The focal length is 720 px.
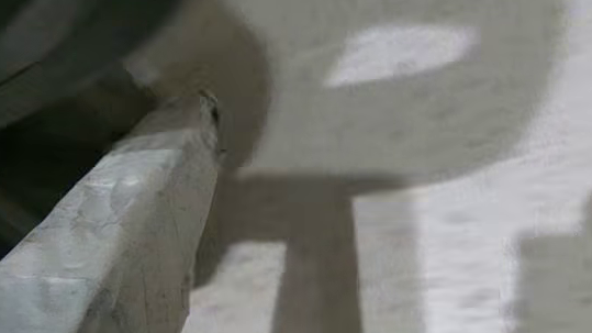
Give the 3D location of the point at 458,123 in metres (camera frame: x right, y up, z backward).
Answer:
(0.043, 0.011, -0.184)

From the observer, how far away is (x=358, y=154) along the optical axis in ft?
0.613

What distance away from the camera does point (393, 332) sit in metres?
0.162

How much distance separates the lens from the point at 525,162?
0.571ft

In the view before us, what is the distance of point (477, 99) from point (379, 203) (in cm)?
3.9

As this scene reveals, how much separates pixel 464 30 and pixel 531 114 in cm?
3.4

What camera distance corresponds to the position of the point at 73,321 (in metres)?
0.088

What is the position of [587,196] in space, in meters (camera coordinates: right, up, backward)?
(0.071, -0.007, -0.165)

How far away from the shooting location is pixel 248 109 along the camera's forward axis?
0.660 feet

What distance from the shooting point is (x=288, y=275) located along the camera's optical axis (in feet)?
0.573

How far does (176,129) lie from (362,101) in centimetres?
8.2

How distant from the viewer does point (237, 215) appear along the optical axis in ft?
0.611

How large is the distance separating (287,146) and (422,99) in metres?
0.038

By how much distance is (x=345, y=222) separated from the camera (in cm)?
17.8

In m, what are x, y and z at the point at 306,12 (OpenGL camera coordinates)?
(0.004, 0.046, -0.215)

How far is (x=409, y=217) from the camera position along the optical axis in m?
0.174
